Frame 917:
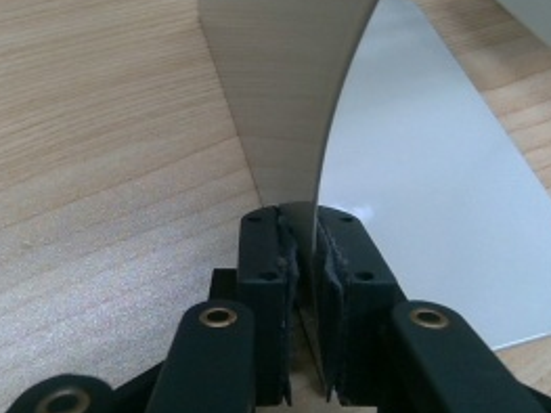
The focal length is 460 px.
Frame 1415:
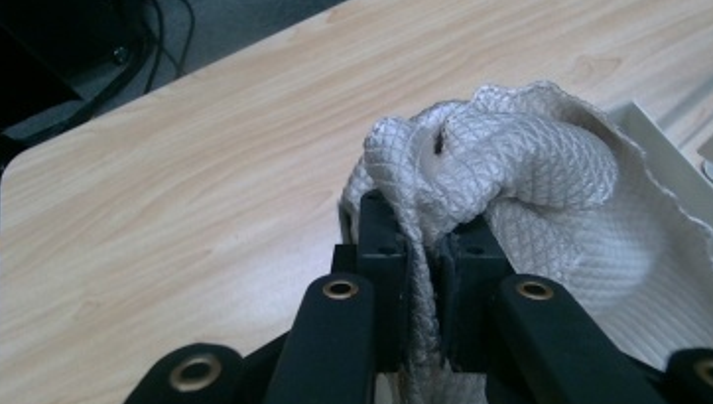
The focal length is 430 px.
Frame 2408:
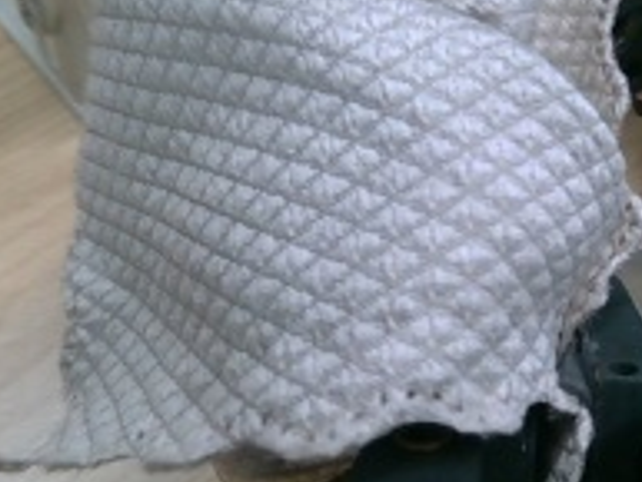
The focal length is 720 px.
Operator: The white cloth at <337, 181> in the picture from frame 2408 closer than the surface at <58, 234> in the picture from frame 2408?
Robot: yes
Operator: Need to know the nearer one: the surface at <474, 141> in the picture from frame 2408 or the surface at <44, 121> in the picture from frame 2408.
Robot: surface at <474, 141> in the picture from frame 2408
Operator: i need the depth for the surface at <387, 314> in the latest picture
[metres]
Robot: 0.075
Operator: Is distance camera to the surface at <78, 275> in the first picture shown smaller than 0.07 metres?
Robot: no
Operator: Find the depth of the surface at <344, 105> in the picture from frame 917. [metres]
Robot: 0.152
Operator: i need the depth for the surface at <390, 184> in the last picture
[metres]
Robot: 0.077
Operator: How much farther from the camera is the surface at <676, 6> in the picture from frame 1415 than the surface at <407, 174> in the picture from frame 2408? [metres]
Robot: 0.228
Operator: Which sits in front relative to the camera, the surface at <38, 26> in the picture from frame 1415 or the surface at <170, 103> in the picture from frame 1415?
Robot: surface at <170, 103> in the picture from frame 1415
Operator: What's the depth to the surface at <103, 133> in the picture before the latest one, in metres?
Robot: 0.391
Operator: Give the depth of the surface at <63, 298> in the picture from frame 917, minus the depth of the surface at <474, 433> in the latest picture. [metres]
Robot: 0.030
